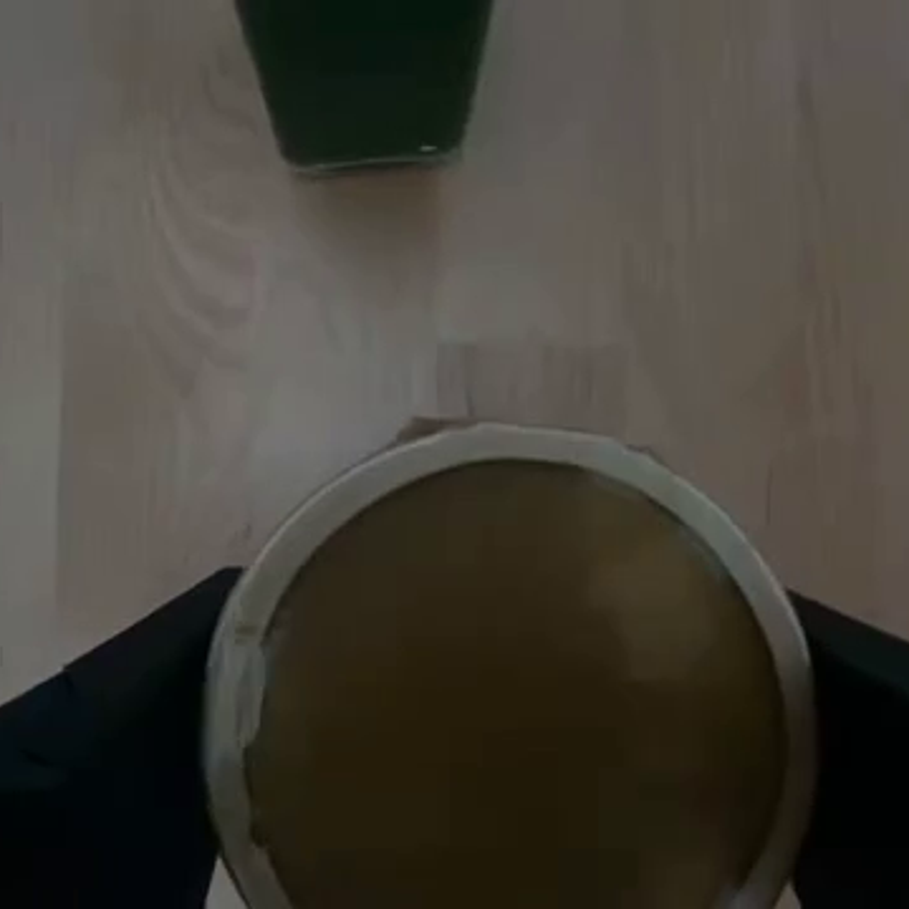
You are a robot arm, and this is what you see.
> fingers to the tan-lidded jar @ (511,670) how far
approximately 2.9 centimetres
